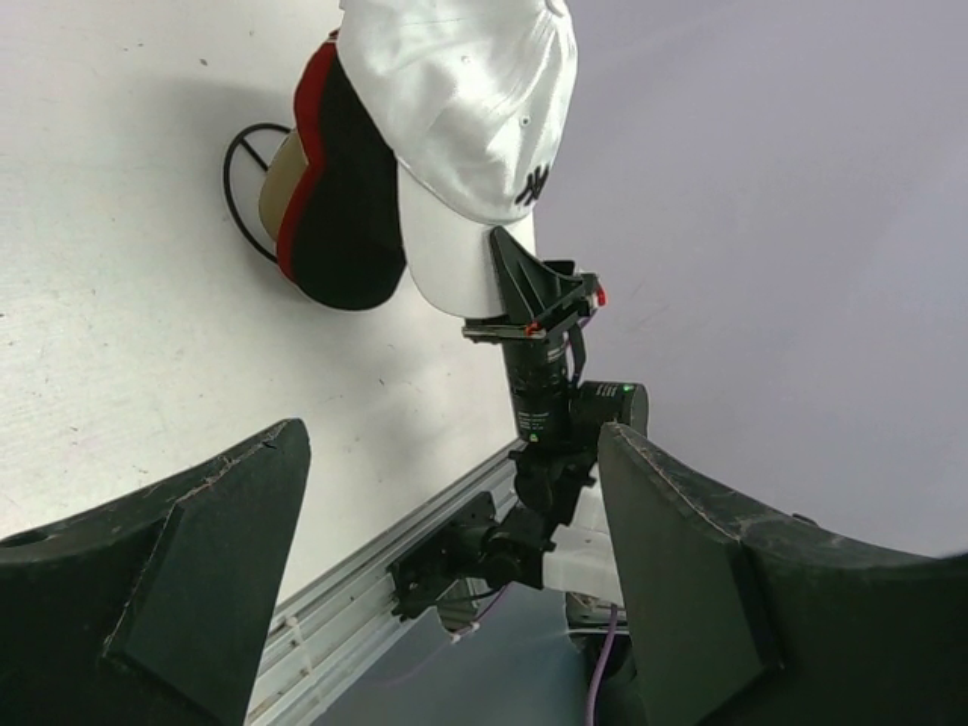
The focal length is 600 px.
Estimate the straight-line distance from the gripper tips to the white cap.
12.9 in.
